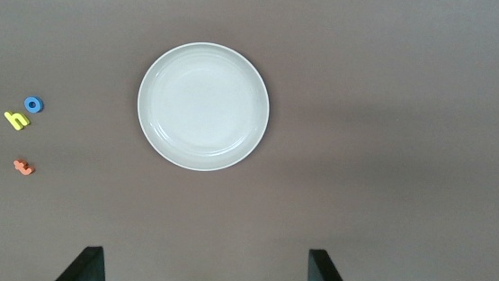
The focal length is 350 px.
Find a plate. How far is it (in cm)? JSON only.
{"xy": [203, 96], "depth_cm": 54.1}
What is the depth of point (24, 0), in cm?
50.7
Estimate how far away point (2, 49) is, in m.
0.53
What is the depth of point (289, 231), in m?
0.61
